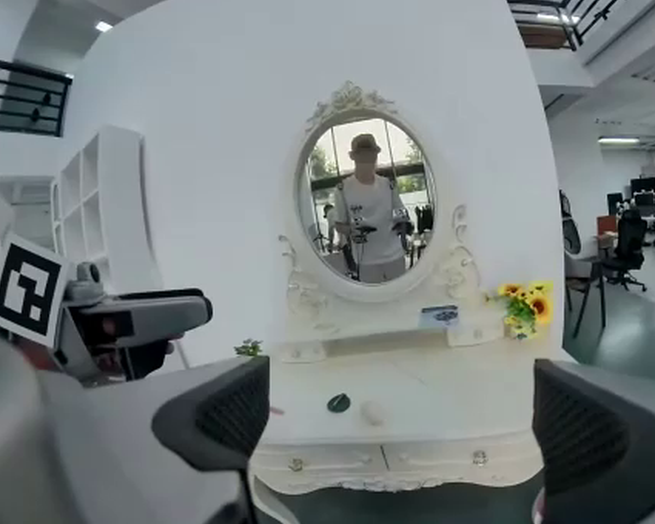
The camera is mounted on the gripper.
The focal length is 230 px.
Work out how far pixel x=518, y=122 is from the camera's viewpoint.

0.514 m

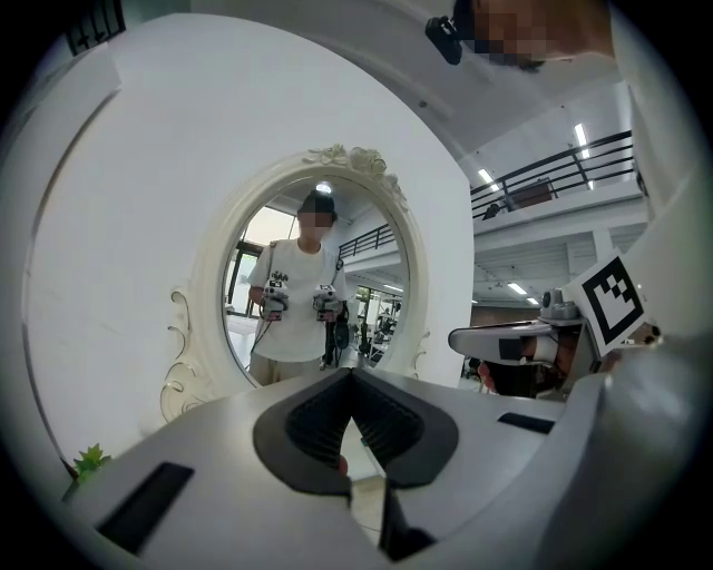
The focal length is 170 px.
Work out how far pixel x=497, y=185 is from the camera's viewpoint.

2.273 m

